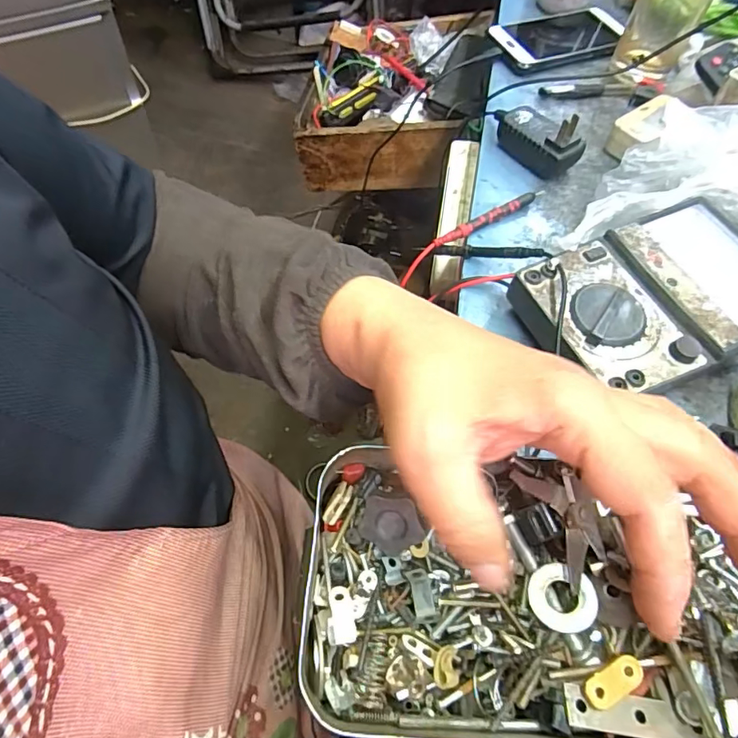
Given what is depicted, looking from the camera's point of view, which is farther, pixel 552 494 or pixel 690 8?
pixel 690 8

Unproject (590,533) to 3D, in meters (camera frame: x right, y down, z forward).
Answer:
(0.105, 0.078, 0.251)

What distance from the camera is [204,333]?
1.019ft

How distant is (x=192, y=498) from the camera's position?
0.23m

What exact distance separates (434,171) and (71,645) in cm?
67.8

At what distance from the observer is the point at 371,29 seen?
0.84 metres

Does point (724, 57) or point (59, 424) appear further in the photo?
point (724, 57)

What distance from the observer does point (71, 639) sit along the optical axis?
0.593 feet

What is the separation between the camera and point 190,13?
2305 millimetres

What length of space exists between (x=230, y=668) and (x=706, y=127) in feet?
1.44

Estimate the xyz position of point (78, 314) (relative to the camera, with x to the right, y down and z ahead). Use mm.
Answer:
(-113, -21, 193)

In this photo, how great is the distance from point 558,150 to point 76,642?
0.46 metres

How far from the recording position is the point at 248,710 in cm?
27.3

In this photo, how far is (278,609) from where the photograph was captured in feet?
1.00

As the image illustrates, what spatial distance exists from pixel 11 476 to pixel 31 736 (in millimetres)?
85

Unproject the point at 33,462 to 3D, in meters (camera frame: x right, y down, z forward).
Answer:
(-0.113, 0.031, 0.169)

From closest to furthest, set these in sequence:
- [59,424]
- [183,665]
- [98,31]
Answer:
[59,424]
[183,665]
[98,31]

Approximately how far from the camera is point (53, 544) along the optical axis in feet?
0.55

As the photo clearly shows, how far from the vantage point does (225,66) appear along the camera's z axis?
6.539 ft

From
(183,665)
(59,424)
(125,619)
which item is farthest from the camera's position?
(183,665)

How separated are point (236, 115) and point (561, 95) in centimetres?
173.2

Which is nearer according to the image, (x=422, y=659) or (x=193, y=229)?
(x=422, y=659)
